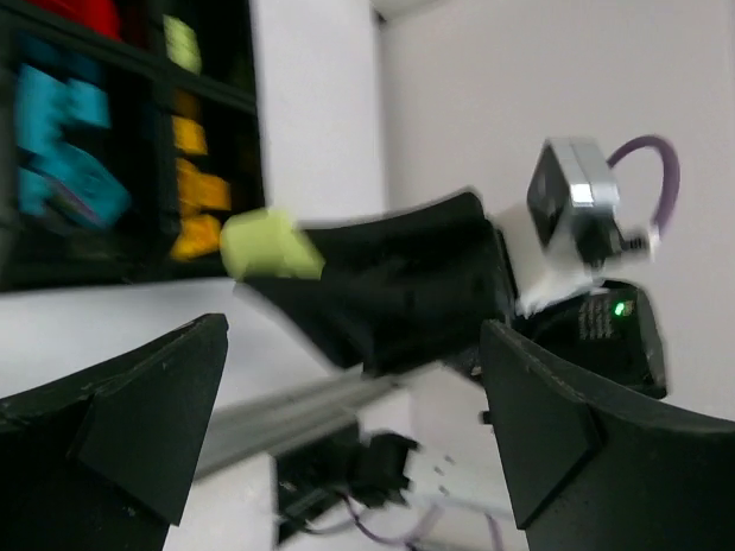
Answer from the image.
Input: Between the surface at (x=505, y=14) and the surface at (x=56, y=69), which is at greater depth?
Output: the surface at (x=505, y=14)
Input: Can you tell me which is farther away, the surface at (x=437, y=21) or the surface at (x=157, y=46)?
Output: the surface at (x=437, y=21)
Input: Of the surface at (x=469, y=346) and the surface at (x=466, y=25), which one is farther from the camera?
Output: the surface at (x=466, y=25)
Input: What is the depth value of the surface at (x=200, y=238)?
Output: around 47.8 centimeters
